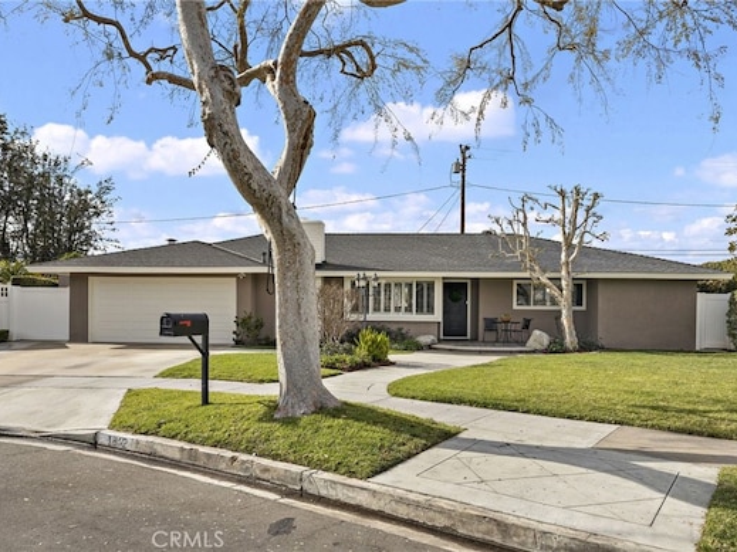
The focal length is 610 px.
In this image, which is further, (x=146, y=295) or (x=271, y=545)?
(x=146, y=295)

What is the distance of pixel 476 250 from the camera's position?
21.4m

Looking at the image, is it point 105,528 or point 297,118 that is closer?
point 105,528

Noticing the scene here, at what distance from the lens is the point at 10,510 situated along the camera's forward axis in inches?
182

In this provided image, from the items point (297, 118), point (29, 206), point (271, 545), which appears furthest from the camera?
point (29, 206)

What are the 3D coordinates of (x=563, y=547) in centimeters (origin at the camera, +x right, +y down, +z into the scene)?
(130, 181, 411)

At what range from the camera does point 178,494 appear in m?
5.15

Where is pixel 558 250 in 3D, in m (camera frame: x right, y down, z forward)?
(6.48, -0.87, 21.03)

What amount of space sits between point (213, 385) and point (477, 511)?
6.37 metres

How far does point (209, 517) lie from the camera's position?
15.1 feet

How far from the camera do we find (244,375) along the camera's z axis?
1078cm

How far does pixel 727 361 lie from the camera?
14627 mm

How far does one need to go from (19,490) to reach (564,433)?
5557mm

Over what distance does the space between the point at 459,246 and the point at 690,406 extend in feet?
45.9

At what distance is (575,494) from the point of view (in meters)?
4.91

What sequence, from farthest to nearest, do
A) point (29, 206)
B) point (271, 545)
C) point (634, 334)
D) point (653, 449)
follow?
point (29, 206), point (634, 334), point (653, 449), point (271, 545)

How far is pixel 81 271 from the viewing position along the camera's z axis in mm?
18000

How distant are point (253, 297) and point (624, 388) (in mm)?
11517

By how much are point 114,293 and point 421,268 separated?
964 cm

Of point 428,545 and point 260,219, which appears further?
point 260,219

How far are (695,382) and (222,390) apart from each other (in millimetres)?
7966

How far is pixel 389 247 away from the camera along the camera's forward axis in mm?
21770

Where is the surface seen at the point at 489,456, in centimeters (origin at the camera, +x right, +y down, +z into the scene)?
(117, 175, 595)
